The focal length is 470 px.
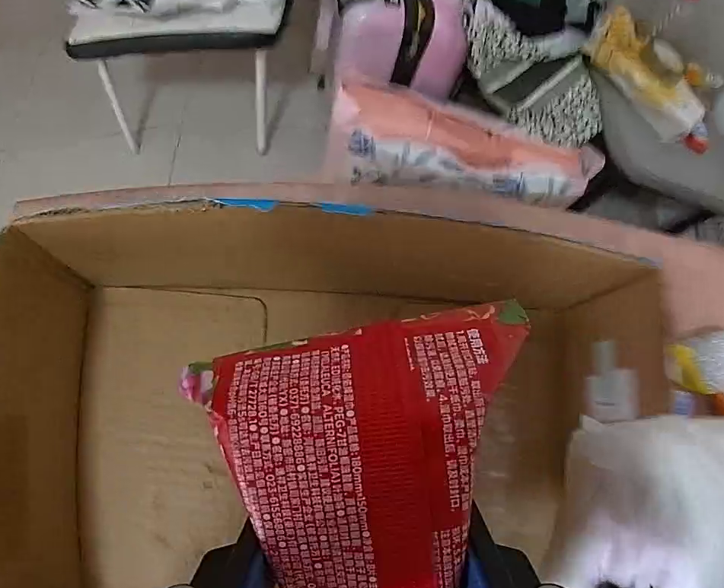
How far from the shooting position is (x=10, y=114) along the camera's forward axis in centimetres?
106.6

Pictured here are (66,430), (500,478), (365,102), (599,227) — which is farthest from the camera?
(365,102)

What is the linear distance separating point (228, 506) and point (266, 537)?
18.3cm

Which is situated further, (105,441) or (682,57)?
(682,57)

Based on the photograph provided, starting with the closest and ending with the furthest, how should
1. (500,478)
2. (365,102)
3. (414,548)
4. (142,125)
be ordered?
(414,548), (500,478), (365,102), (142,125)

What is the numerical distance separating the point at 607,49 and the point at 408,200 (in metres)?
0.772

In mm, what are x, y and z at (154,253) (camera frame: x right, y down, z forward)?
(-108, -25, 229)

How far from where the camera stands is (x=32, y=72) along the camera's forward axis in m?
1.114

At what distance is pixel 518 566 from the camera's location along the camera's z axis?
85 mm

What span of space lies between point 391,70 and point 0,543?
861 mm

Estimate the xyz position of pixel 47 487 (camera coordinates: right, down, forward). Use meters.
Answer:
(-0.178, 0.099, 0.202)

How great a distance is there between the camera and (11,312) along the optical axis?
0.602 feet

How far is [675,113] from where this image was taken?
73.3cm

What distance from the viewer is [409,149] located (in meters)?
0.794

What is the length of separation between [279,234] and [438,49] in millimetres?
685

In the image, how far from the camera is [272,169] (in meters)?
1.111

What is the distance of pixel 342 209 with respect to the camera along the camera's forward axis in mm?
197

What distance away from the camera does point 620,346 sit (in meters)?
0.244

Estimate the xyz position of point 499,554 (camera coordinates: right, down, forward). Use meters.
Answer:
(0.032, 0.057, 0.090)

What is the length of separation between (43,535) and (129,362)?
0.391ft

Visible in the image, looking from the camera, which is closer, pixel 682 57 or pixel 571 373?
pixel 571 373

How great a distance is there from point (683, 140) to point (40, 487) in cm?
114.9

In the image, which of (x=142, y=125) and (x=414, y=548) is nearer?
(x=414, y=548)
